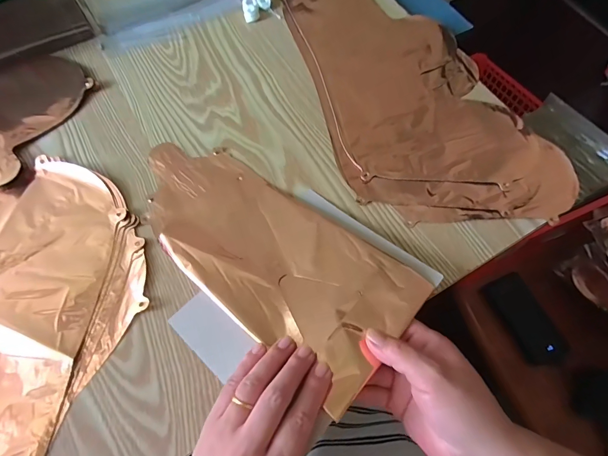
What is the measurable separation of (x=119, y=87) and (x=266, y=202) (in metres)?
0.25

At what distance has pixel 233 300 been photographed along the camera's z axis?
312 millimetres

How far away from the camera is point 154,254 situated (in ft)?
1.15

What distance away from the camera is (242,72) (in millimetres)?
455

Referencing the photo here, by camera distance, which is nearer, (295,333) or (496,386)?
(295,333)

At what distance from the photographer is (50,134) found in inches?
16.12

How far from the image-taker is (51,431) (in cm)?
28.7

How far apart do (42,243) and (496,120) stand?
52.3cm

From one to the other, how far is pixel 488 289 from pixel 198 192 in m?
0.56

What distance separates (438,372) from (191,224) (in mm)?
257

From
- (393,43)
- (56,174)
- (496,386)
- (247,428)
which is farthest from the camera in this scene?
(496,386)

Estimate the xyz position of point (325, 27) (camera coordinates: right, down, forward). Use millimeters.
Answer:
(30, -280, 492)

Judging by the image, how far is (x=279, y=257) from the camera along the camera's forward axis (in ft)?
1.10

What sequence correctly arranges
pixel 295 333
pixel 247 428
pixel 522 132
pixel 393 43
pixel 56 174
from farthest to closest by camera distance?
pixel 393 43, pixel 522 132, pixel 56 174, pixel 295 333, pixel 247 428

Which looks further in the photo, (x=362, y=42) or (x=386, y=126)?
(x=362, y=42)

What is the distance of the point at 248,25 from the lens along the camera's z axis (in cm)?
49.3

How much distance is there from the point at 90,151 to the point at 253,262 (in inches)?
9.46

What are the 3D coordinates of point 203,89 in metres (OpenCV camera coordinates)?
(-0.126, -0.174, 0.442)

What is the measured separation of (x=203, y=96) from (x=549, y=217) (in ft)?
1.38

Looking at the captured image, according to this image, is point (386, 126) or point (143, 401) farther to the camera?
point (386, 126)

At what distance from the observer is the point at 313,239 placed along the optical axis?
13.37 inches

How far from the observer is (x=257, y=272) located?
0.33m

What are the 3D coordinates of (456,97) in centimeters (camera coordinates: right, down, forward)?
(19.2, -16.4, 44.3)
